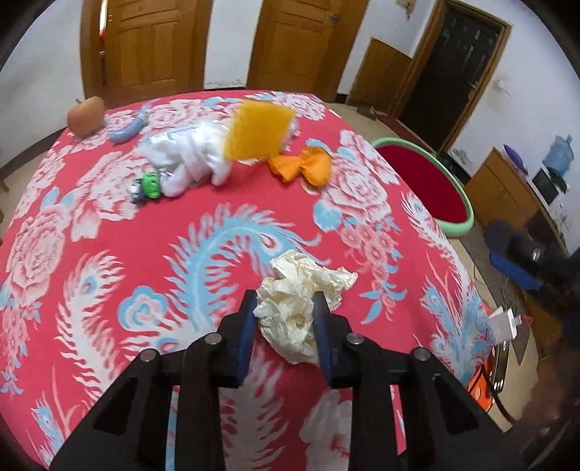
- Find the distance between the point at [105, 292] and the point at [393, 106].
1) 561.2 centimetres
2) 312.2 centimetres
- 2
- What is the distance between the camera and the point at [105, 292]?
1) 11.8 centimetres
2) 46.4 centimetres
3) 92.0 centimetres
4) 23.4 centimetres
- 1
- The point at [278, 191] — depth?
1) 29.9 centimetres
2) 42.6 centimetres
3) 21.0 centimetres
- 3
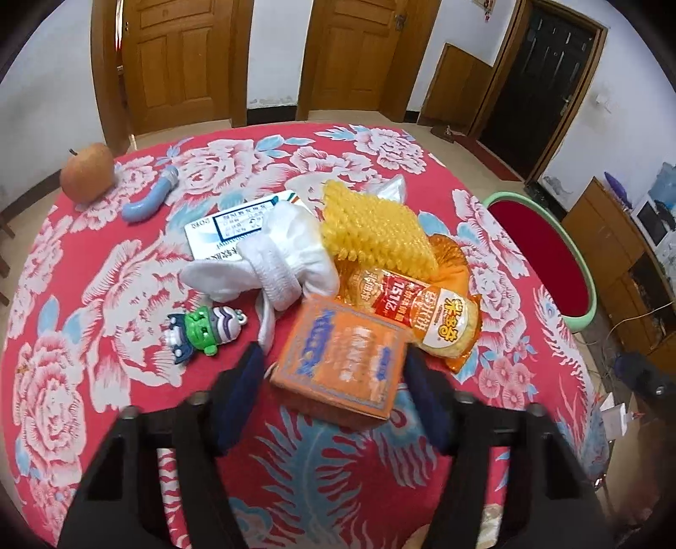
- Find the distance between the point at [474, 186] and the point at [233, 150].
1) 167.6 centimetres
2) 316.7 centimetres
- 1
- What is the distance between the camera and the point at [469, 333]?
1) 6.0 centimetres
2) 13.8 centimetres
3) 9.1 centimetres
4) 21.0 centimetres
- 2
- The point at [326, 227] — depth?
1) 21.8 centimetres
2) 13.1 centimetres
- 2
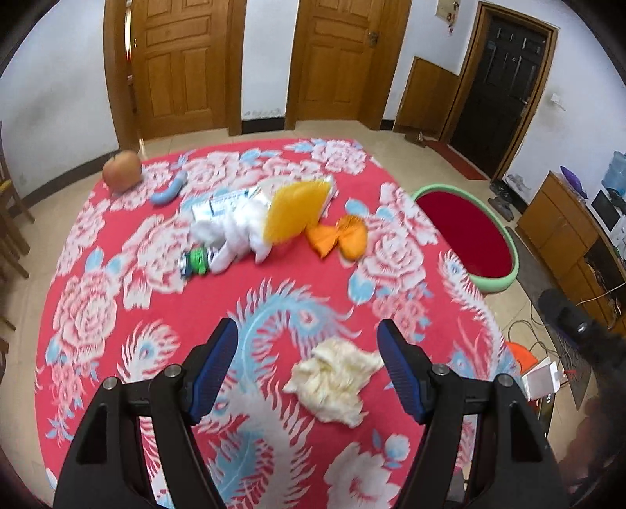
- Find the distance between the point at [249, 423] and the point at [285, 336].
1) 5.7 centimetres
2) 8.1 centimetres
- 2
- What is the distance between the camera and the point at [444, 275]?
1) 9.0 centimetres
2) 26.4 centimetres
3) 5.3 centimetres
4) 15.4 centimetres
- 2
- The point at [169, 197] — depth?
1) 9.3 centimetres
2) 28.2 centimetres
3) 16.2 centimetres
- 2
